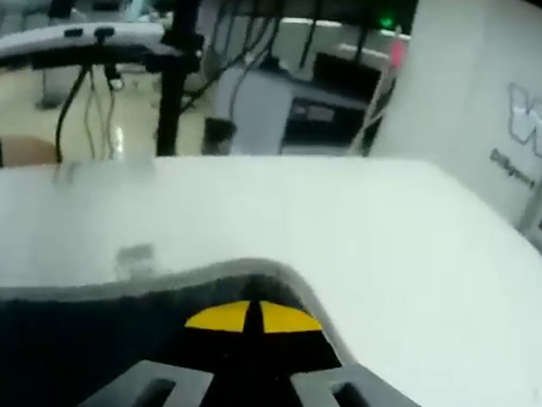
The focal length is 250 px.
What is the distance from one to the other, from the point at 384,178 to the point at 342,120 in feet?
6.342

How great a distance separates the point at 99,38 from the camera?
0.398 ft

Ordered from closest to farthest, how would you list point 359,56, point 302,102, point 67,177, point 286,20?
point 67,177, point 302,102, point 359,56, point 286,20

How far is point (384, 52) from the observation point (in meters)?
2.598

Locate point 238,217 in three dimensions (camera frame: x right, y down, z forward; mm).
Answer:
(-25, 11, 199)

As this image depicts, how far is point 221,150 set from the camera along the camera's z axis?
195.0cm

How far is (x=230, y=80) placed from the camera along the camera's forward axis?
1.976m

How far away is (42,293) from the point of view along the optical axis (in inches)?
3.36

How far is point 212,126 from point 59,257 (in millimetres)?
1888

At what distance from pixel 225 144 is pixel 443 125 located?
1881 millimetres

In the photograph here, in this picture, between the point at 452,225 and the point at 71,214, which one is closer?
the point at 71,214

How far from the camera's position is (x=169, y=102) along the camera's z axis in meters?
0.336

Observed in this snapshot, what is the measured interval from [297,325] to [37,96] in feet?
11.535

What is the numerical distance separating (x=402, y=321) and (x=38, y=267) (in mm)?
235

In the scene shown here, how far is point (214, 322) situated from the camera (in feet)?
0.270

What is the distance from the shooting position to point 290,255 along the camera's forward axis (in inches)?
7.10

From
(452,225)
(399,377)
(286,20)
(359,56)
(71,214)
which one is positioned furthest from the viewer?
(286,20)

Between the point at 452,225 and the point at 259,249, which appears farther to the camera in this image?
the point at 452,225

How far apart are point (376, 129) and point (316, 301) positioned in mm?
2453

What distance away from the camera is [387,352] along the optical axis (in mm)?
126

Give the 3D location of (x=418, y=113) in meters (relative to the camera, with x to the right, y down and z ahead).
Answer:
(1.335, -0.770, 1.900)

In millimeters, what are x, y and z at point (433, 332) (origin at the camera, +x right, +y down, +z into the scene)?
(125, 98, 146)
